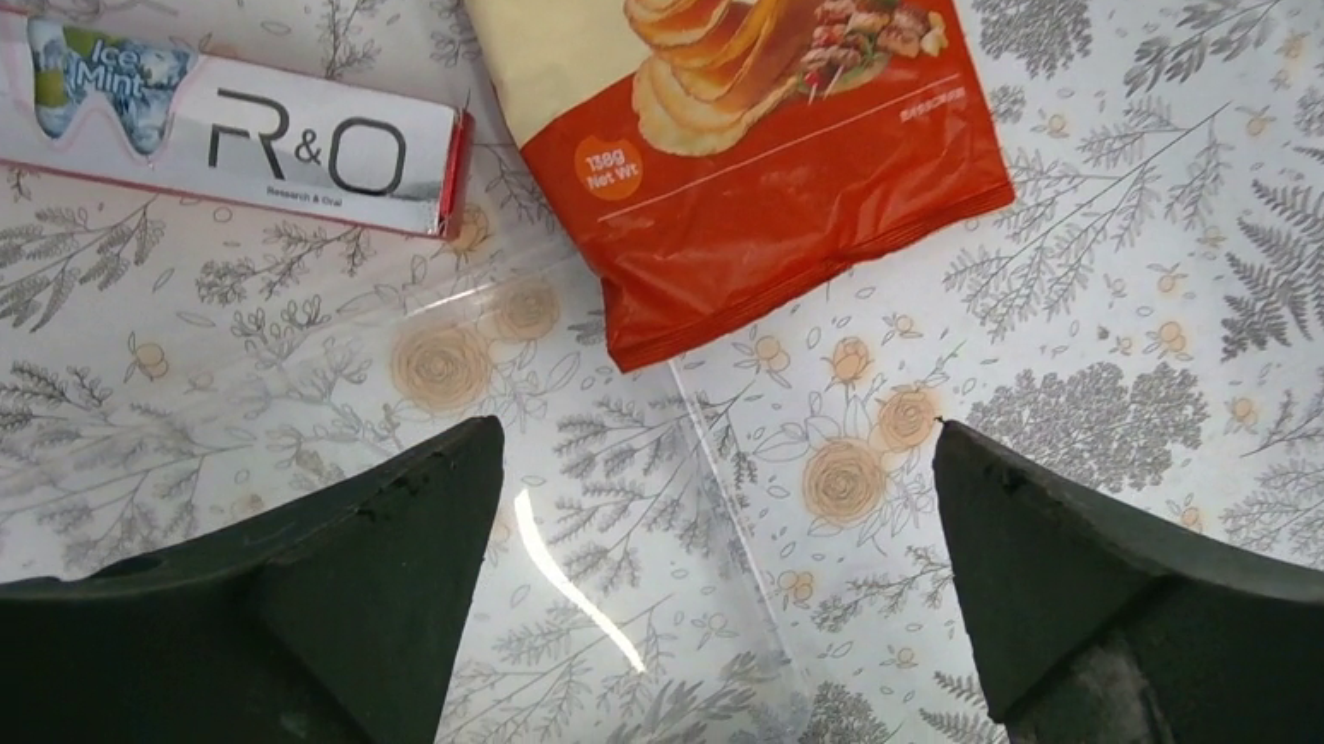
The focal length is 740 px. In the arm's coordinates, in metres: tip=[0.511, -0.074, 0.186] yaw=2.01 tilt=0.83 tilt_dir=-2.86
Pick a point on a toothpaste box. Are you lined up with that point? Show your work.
Toothpaste box: at (235, 129)
Where the gripper would land, going straight down: (649, 364)
Offset right in the image ≈ -0.141 m
Offset up in the image ≈ 0.084 m
Image right, in the arm's axes = (cos(yaw), sin(yaw)) = (cos(2.01), sin(2.01)) = (-0.425, 0.905)
Image up, in the arm's axes = (-sin(yaw), cos(yaw)) = (-0.905, -0.425)
Move = offset right × image right + offset up × image up = -0.141 × (-0.425, 0.905) + 0.084 × (-0.905, -0.425) = (-0.016, -0.163) m
New position = tip + move = (0.511, -0.074) + (-0.016, -0.163) = (0.495, -0.237) m
Distance to move = √((-0.016)² + (-0.163)²) = 0.164 m
Lined up (within 0.02 m)? 0.164 ≥ 0.02, so no
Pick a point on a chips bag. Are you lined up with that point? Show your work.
Chips bag: at (748, 94)
Where the gripper would land, going straight down: (649, 364)
Offset right in the image ≈ 0.037 m
Offset up in the image ≈ 0.110 m
Image right, in the arm's axes = (cos(yaw), sin(yaw)) = (cos(2.01), sin(2.01)) = (-0.425, 0.905)
Image up, in the arm's axes = (-sin(yaw), cos(yaw)) = (-0.905, -0.425)
Move = offset right × image right + offset up × image up = 0.037 × (-0.425, 0.905) + 0.110 × (-0.905, -0.425) = (-0.115, -0.013) m
New position = tip + move = (0.511, -0.074) + (-0.115, -0.013) = (0.396, -0.087) m
Distance to move = √((-0.115)² + (-0.013)²) = 0.116 m
Lined up (within 0.02 m)? 0.116 ≥ 0.02, so no
